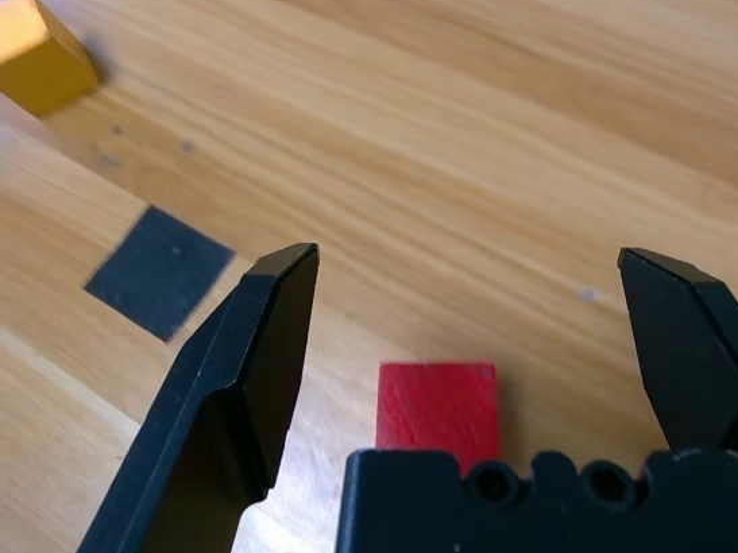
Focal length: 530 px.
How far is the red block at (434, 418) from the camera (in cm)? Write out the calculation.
Real size ≈ 3.9 cm
Opposite edges: (377, 418), (497, 418)
Size in the image = 497 − 377 = 120 px
Depth = focal length × real size / size in the image = 530 × 3.9 / 120 = 17.2 cm
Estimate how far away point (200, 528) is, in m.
0.073
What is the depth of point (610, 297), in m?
0.218
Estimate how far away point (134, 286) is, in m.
0.239
